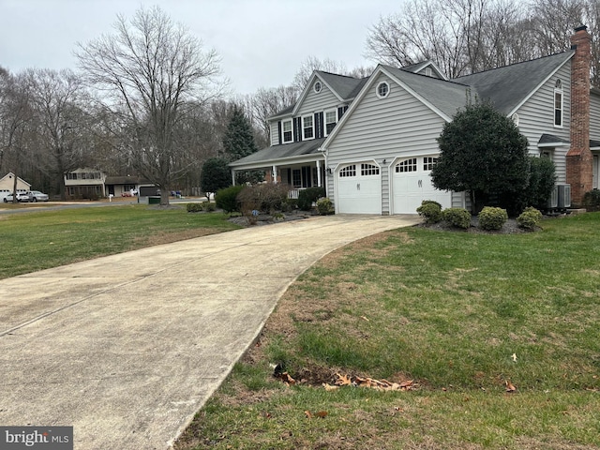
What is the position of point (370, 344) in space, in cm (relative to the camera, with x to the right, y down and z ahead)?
(72, 122, 424)

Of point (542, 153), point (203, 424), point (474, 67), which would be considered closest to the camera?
point (203, 424)

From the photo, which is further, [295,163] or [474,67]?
[474,67]

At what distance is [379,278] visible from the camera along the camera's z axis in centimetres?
633

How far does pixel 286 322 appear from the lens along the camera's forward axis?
4.63 m

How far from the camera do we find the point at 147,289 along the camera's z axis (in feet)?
20.4

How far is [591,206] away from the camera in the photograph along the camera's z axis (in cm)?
1591

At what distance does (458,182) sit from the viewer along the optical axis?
12570mm

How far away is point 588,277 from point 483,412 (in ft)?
15.2

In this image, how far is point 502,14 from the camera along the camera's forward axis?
2942 cm

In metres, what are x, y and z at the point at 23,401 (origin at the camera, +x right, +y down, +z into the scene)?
(-1.98, 1.27, 2.99)

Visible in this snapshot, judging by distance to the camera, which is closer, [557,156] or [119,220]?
[557,156]

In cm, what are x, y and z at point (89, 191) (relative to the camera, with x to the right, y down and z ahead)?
(-3416, -540, 6750)

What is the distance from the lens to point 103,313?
16.6 ft

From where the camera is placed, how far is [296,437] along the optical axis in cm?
252

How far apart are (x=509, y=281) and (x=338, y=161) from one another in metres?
12.3

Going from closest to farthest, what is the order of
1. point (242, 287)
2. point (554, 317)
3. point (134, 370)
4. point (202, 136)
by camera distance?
point (134, 370) < point (554, 317) < point (242, 287) < point (202, 136)

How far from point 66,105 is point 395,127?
47.6 meters

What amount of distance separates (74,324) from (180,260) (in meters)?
3.98

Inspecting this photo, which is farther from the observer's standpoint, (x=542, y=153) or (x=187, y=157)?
(x=187, y=157)

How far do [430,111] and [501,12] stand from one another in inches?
836

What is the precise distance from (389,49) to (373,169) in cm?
2125

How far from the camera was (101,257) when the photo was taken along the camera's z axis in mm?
9711
